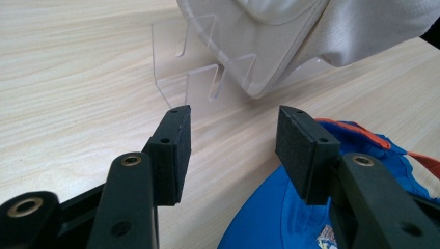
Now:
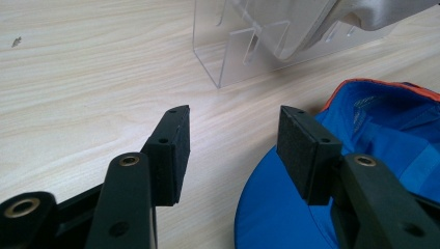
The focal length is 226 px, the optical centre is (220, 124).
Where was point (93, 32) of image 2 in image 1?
[38, 66]
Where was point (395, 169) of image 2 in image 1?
hidden
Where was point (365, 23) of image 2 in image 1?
[335, 63]
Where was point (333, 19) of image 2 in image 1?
[300, 61]
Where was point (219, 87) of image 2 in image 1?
hidden
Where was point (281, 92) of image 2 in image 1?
[253, 126]
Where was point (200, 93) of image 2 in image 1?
hidden
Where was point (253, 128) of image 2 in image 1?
[223, 171]
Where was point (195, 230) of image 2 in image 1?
out of view
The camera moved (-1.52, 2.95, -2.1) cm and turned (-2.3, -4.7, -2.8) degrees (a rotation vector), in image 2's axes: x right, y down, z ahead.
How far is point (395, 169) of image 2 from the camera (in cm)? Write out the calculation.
Match in image 1: hidden, so can't triangulate
Estimated depth ≈ 19.2 cm
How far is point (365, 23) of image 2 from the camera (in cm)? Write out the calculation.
Match in image 1: (335, 63)
Lens distortion: small
Corrected for the turn = (335, 63) rotated by (2.3, 4.7, 2.8) degrees = (364, 56)
Shift in y = 56 - 23 = 33 px
Pixels from centre = 56 - 124 = -68 px
Depth = (focal length × move down - pixels from centre × move ahead) / shift = (226 × 2.95 - (-68) × (-2.1)) / 33 = (666.7 - 142.8) / 33 = 523.9 / 33 = 15.9 cm
